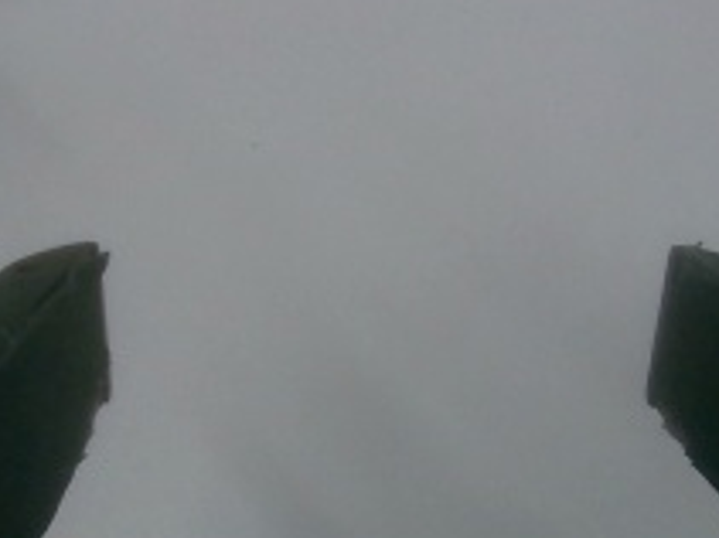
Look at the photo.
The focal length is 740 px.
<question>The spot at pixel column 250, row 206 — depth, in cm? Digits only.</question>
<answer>24.9</answer>
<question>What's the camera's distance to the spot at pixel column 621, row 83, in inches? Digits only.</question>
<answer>11.7</answer>
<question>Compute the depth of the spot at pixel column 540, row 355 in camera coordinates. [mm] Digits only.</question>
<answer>222</answer>
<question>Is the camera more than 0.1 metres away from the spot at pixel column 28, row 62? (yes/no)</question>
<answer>yes</answer>
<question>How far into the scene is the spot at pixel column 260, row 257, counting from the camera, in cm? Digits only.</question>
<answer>23.7</answer>
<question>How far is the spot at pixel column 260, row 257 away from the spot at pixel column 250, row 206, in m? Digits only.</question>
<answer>0.022</answer>
